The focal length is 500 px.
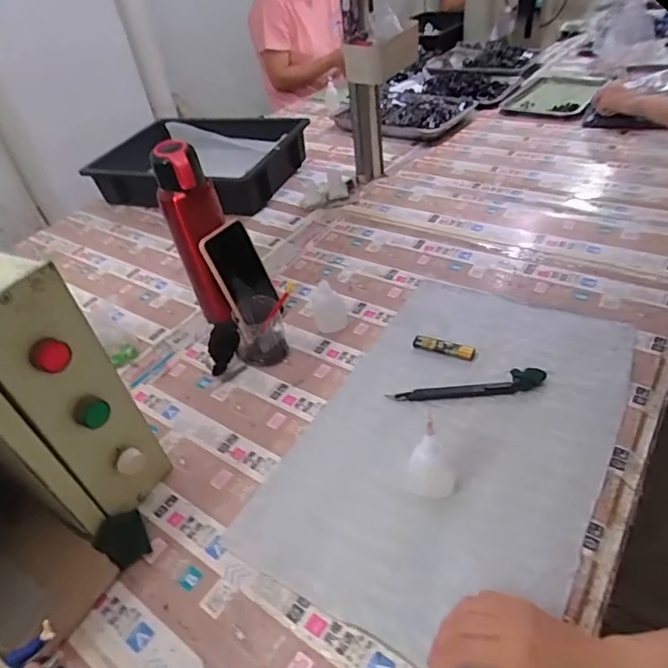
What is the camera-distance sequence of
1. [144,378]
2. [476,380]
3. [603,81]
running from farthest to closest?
1. [603,81]
2. [144,378]
3. [476,380]

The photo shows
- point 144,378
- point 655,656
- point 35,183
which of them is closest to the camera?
point 655,656

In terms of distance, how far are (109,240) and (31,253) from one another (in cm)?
17.2

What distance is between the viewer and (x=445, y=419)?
1.861 ft

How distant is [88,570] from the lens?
48.0cm

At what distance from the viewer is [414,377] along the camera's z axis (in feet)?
2.037

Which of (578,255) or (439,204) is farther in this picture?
(439,204)

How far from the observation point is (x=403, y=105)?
4.031 feet

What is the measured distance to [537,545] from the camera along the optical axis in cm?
44.7

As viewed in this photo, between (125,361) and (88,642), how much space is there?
0.379 meters

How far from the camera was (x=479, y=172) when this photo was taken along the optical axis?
40.82 inches

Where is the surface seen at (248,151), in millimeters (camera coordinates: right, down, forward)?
(-205, -438, 1194)

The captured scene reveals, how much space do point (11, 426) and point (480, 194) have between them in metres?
0.831

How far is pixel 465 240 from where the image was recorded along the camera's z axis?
832 mm

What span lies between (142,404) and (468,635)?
477 mm

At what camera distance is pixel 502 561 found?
44.2 cm

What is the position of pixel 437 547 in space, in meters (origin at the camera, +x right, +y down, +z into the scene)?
(0.096, 0.198, 0.461)

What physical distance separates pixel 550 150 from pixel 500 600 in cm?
99.9

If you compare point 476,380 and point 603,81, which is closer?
point 476,380

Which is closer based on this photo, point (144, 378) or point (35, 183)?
point (144, 378)

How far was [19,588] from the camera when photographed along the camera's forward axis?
45.6 cm

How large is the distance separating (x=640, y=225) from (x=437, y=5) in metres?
1.786

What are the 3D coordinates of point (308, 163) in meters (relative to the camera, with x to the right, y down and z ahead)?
(-0.060, -0.403, 1.169)
